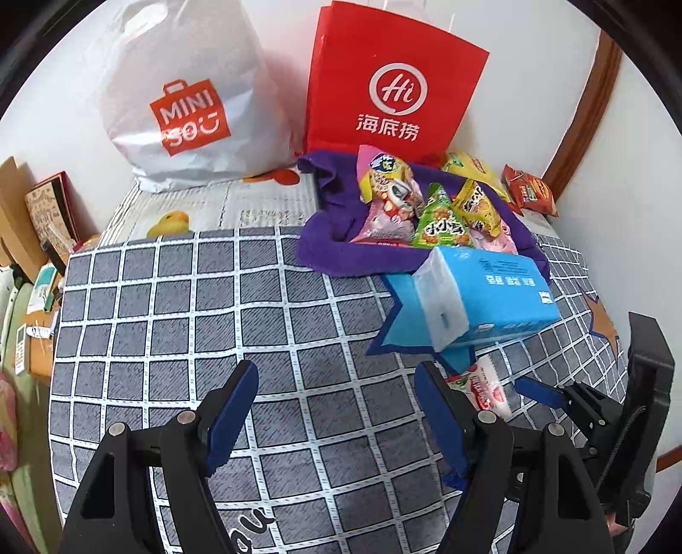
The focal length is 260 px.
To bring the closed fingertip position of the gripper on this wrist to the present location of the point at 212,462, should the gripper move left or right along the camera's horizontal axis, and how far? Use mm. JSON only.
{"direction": "left", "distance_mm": 36}

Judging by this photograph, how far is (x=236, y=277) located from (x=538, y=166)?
2.645 ft

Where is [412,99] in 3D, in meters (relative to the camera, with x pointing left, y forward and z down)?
(-0.108, 0.284, -0.279)

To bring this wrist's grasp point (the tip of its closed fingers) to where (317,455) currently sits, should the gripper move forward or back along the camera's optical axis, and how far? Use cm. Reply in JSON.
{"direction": "forward", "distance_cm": 2.9}

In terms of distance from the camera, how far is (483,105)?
38.0 centimetres

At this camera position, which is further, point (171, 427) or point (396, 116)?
point (396, 116)

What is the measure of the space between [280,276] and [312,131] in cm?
23.4

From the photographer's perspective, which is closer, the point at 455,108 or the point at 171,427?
the point at 171,427

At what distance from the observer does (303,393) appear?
7.32 inches

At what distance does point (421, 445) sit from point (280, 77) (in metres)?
0.523

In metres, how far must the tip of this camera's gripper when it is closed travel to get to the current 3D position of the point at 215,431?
0.074

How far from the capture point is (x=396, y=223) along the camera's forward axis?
0.836ft

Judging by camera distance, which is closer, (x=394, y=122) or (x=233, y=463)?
(x=233, y=463)

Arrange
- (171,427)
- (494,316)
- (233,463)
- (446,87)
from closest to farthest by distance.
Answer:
(171,427) < (233,463) < (494,316) < (446,87)

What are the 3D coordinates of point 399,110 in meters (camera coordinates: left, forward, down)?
(-0.091, 0.299, -0.267)

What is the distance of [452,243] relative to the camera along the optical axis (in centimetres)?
25.6

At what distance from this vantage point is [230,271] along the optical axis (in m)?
0.233

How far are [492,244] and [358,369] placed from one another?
26.1 cm

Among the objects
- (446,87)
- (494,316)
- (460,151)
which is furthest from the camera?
(460,151)

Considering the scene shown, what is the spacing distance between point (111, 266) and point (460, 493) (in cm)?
38.4

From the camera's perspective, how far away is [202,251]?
23.2cm

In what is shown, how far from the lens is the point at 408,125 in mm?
320

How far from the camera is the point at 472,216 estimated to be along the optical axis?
0.314m

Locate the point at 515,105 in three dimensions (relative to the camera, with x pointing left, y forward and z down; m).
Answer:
(-0.411, 0.369, -0.435)

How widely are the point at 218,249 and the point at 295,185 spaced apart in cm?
16.1

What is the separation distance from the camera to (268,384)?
0.603ft

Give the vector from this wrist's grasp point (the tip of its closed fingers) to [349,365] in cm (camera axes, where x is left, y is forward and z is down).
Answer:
(-1.1, 7.3, 2.1)
